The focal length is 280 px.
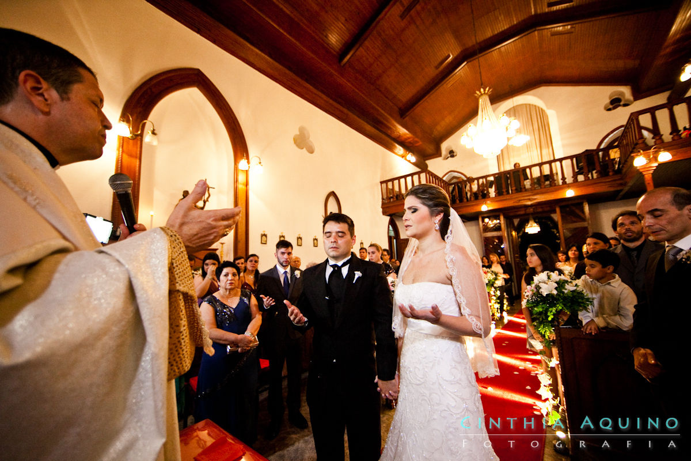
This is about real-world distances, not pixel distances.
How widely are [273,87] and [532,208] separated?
10.3 metres

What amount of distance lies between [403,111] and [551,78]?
6.64 m

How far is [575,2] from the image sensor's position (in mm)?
8414

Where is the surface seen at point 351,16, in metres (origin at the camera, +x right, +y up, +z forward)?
(0.16, 5.53, 7.14)

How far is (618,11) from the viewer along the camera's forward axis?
26.4 feet

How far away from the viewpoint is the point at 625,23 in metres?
8.34

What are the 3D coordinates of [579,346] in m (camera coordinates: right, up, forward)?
(2.10, -1.04, 2.49)

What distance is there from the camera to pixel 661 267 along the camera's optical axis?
1.83 metres

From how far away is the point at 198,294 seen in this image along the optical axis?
333cm

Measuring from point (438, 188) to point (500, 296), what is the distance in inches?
289

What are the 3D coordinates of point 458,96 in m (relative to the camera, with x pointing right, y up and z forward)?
(4.90, 5.80, 11.96)

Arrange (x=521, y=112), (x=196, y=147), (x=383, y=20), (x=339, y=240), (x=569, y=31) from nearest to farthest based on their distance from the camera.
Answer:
(x=339, y=240), (x=196, y=147), (x=383, y=20), (x=569, y=31), (x=521, y=112)

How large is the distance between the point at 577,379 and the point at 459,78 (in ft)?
38.0

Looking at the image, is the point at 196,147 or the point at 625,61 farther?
the point at 625,61

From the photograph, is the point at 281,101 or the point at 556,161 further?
the point at 556,161

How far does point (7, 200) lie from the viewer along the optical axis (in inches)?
24.3

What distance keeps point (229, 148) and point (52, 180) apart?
6045mm

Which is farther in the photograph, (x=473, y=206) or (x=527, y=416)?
(x=473, y=206)

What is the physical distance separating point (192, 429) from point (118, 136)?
14.8 feet

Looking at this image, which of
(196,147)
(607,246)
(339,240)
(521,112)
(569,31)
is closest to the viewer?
(339,240)

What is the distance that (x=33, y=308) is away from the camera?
0.54m

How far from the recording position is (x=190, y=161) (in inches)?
243

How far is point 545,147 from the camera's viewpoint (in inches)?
467
